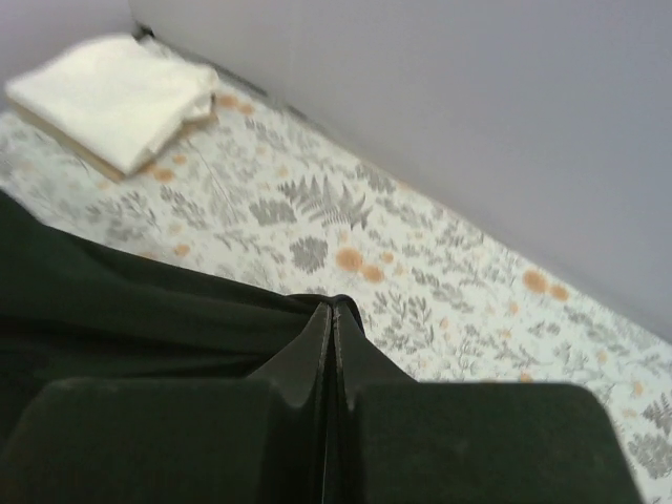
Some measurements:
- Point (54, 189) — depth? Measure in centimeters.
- 59.7 cm
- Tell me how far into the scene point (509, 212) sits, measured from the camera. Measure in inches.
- 25.2 in
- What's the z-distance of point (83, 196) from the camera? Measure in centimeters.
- 59.8 cm
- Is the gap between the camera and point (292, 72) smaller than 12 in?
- no
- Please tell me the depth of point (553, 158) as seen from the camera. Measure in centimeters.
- 54.3 cm
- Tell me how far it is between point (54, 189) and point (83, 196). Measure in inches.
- 1.7 in
